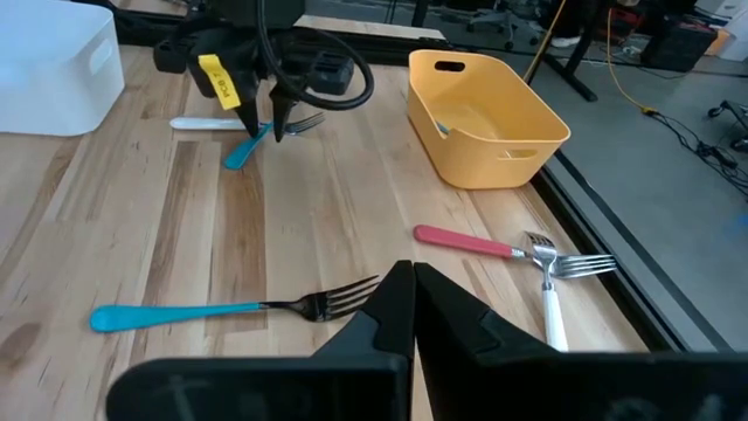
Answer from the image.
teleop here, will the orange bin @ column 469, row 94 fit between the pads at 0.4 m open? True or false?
True.
